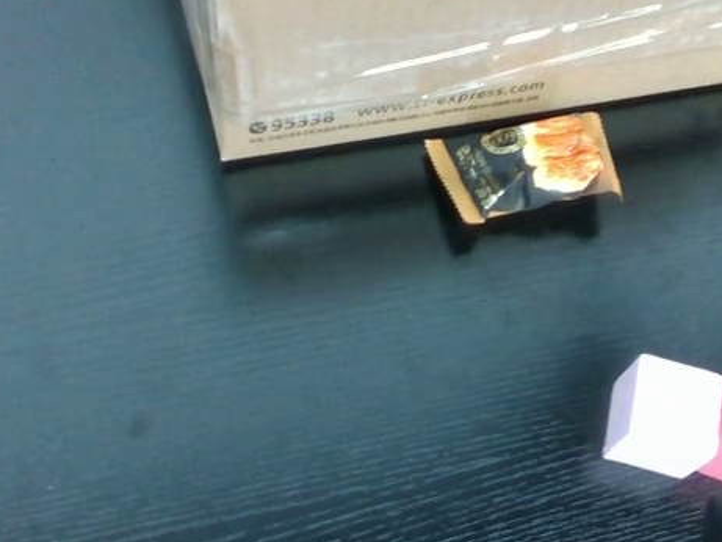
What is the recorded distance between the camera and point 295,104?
0.42m

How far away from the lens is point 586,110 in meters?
0.49

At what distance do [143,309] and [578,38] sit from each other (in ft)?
0.75

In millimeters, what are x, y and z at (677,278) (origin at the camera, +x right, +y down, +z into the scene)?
(153, 3, 452)

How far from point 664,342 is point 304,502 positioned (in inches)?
7.25

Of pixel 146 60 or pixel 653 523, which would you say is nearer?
pixel 653 523

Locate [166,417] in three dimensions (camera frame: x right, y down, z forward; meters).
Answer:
(-0.080, 0.060, 0.391)

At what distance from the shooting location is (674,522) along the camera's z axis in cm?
39.1

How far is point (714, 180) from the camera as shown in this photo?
48.2cm

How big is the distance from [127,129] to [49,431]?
0.15m

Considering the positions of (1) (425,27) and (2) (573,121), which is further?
(2) (573,121)

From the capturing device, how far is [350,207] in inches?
17.74

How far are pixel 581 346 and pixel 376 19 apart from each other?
0.557ft

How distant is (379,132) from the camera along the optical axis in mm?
460

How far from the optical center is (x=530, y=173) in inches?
17.65

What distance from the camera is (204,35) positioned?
0.40 metres

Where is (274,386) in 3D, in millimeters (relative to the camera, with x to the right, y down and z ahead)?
(-37, 49, 402)

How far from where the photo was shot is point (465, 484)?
15.29 inches

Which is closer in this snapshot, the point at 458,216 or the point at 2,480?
the point at 2,480

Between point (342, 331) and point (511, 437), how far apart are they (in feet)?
0.29

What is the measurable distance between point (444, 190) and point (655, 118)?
0.13 meters
